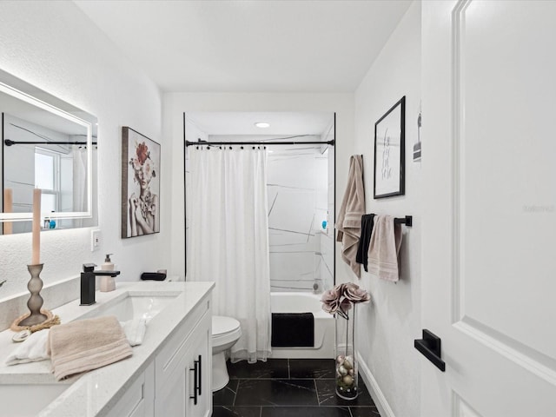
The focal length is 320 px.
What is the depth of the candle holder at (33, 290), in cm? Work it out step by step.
Edge pixels: (41, 263), (31, 326)
Real span ~ 23.3 cm
Apparent span = sqrt((41 - 31)**2 + (326 - 263)**2) = 64 px
Distance = focal length * real span / apparent span = 320 * 23.3 / 64 = 116.5 cm
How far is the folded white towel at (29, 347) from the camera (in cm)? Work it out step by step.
Edge pixels: (5, 362), (49, 355)
Real span ~ 12.4 cm
Apparent span = sqrt((49 - 5)**2 + (362 - 355)**2) = 45 px
Distance = focal length * real span / apparent span = 320 * 12.4 / 45 = 88.2 cm
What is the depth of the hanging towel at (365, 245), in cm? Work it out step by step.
Edge pixels: (372, 213), (364, 270)
Real span ~ 36.4 cm
Apparent span = sqrt((372 - 364)**2 + (270 - 213)**2) = 58 px
Distance = focal length * real span / apparent span = 320 * 36.4 / 58 = 200.8 cm
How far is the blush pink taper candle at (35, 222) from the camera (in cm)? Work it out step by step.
Edge pixels: (36, 188), (36, 264)
Real span ~ 28.4 cm
Apparent span = 264 - 188 = 76 px
Distance = focal length * real span / apparent span = 320 * 28.4 / 76 = 119.6 cm
